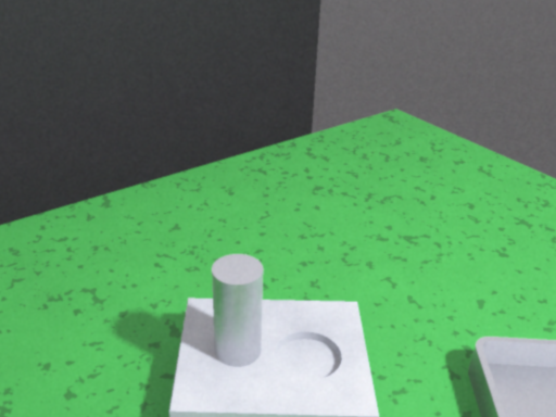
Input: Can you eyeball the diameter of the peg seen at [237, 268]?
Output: around 3.2 cm
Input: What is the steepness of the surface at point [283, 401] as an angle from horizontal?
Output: around 0°
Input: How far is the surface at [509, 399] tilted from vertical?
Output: around 90°
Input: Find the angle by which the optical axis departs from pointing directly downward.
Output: around 59°
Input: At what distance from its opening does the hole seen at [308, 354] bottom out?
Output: around 0.7 cm
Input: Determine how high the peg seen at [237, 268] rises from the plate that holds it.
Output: around 7.0 cm
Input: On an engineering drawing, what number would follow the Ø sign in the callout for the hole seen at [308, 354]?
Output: around 4.6 cm
